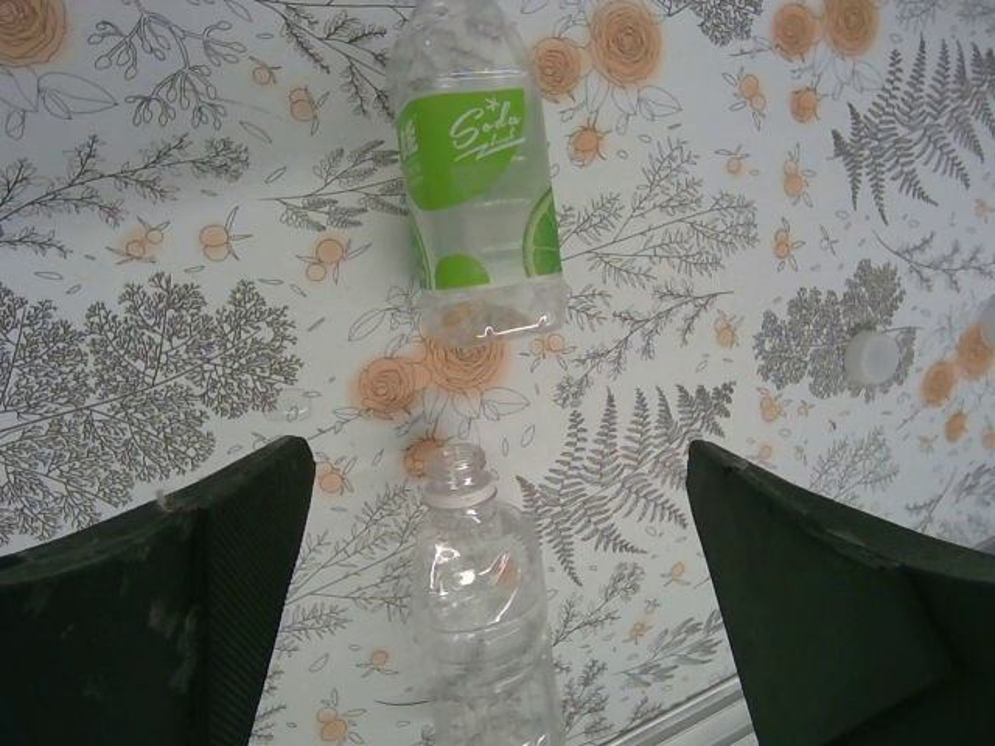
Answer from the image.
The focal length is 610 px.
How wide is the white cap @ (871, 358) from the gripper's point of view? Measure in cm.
3.5
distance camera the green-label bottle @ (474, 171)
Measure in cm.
22.9
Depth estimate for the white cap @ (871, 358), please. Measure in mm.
369
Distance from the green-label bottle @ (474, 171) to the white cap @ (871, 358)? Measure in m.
0.284
